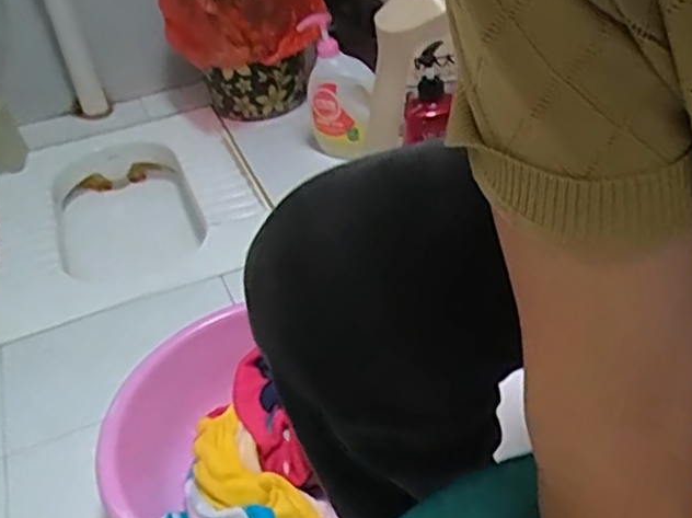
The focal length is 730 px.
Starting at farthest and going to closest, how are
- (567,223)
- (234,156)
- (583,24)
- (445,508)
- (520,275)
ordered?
1. (234,156)
2. (445,508)
3. (520,275)
4. (567,223)
5. (583,24)

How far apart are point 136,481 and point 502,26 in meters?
0.624

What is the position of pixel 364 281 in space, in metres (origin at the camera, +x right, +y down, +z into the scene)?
(0.009, 0.011, 0.359)

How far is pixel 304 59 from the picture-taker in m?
1.421

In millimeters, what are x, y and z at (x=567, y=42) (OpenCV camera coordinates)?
(63, -62, 204)

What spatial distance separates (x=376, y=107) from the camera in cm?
105.0

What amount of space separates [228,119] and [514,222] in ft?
3.930

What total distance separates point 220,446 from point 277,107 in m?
0.853

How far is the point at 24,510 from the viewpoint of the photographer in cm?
73.6

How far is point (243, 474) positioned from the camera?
2.222 ft

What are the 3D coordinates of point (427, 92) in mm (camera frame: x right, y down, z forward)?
(106, -217, 943)

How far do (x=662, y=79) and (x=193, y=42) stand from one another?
1.156 m

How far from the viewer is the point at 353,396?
0.358 m

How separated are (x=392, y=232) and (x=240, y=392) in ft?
1.419

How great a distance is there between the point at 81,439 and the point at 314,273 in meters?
0.574

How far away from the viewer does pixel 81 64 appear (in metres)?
1.346

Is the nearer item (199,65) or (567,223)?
(567,223)

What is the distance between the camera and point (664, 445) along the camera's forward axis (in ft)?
0.897

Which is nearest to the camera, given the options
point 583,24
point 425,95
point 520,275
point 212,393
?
point 583,24

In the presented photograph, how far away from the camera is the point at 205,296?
113.9 cm

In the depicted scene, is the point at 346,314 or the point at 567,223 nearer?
the point at 567,223

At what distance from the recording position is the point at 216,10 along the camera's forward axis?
4.037 ft
